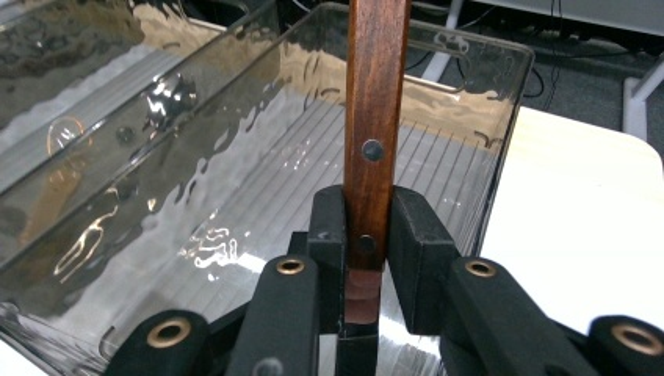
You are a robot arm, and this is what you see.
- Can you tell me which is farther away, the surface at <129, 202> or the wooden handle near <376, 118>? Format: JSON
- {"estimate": "surface at <129, 202>"}
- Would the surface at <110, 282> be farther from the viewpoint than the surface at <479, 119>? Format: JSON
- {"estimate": false}
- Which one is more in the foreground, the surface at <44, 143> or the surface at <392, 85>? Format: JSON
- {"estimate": "surface at <392, 85>"}
